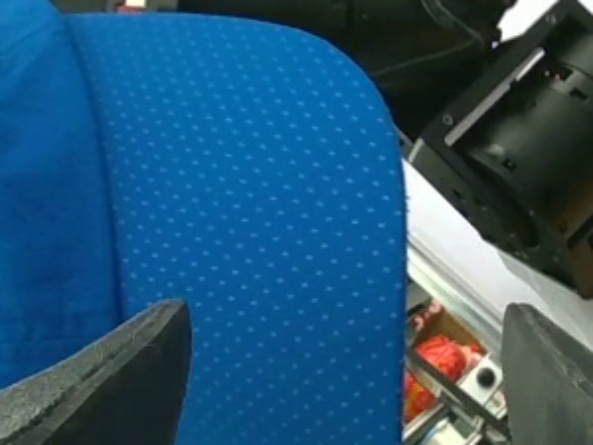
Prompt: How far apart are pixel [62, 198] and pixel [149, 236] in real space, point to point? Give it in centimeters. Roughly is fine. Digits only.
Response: 3

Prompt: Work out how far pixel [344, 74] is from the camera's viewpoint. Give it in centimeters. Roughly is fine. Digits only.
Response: 18

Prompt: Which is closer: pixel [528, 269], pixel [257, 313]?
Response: pixel [257, 313]

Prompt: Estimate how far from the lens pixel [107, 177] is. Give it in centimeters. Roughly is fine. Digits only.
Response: 21

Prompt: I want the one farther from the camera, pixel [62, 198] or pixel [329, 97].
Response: pixel [62, 198]

